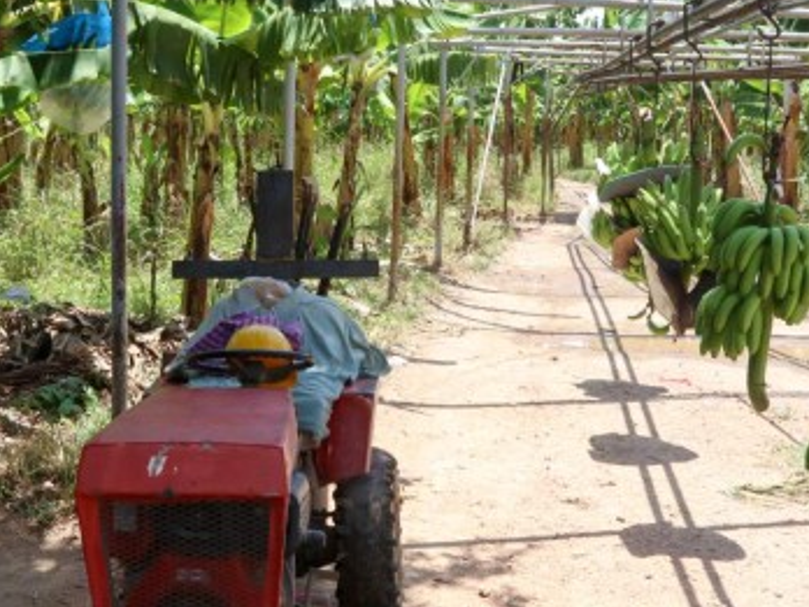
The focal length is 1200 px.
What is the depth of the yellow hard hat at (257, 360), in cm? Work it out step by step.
Edge pixels: (227, 355), (296, 356)
Physical size ≈ 24.0 cm
Apparent size = √((296 - 227)² + (356 - 355)²) = 69 px
Depth = focal length × physical size / apparent size = 1200 × 24.0 / 69 = 417.4 cm
